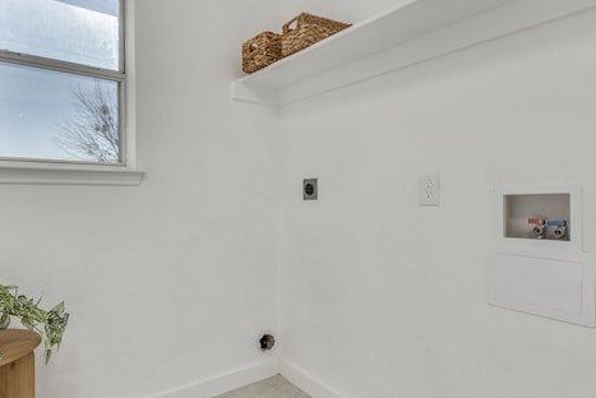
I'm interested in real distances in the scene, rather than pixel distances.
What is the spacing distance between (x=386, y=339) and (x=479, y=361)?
1.44 ft

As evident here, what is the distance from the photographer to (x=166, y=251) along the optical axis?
2.04 m

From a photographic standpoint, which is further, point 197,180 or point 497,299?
point 197,180

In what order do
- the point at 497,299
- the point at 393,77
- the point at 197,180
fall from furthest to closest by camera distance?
the point at 197,180 > the point at 393,77 > the point at 497,299

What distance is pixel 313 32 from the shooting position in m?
1.82

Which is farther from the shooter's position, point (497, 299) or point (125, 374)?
point (125, 374)

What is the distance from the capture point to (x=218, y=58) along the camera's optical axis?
222cm

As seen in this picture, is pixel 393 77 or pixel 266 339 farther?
pixel 266 339

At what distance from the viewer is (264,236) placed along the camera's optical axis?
8.03 feet

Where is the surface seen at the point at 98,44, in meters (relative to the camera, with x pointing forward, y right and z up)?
(1.88, -1.02, 0.79)

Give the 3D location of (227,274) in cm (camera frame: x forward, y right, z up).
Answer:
(228, -42, -45)

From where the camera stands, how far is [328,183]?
2.15m

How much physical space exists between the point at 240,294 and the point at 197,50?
4.79ft

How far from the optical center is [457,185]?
1.59 meters

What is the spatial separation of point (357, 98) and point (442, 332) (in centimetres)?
115

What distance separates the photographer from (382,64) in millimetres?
1836

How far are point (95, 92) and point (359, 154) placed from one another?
1.38 metres

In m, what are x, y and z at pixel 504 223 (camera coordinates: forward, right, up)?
(1.46, 0.75, -0.09)

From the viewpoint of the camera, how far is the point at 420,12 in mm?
1456

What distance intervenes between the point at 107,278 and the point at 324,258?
3.76 feet

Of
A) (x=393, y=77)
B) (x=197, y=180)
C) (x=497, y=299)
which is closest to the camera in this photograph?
(x=497, y=299)

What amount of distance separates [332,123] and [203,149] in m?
0.74

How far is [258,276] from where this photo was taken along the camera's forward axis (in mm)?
2423
